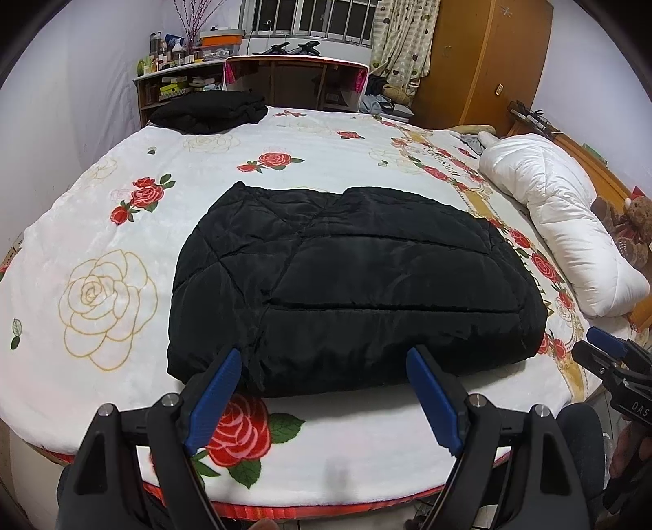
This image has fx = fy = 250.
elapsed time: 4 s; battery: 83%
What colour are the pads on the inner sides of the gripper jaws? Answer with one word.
Blue

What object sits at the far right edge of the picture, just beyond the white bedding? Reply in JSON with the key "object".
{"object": "teddy bear"}

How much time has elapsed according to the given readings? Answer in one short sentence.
The elapsed time is 4 s.

I want the depth gap: how far behind pixel (357,239) is pixel (296,116)? Give it in mm.
698 mm

Which is more close to camera, pixel (245,146) or the point @ (351,281)?
the point @ (351,281)

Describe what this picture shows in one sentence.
A folded black quilted garment lies on a bed with a rose-patterned white cover, with robotic grippers in the foreground and a wooden wardrobe and window behind.

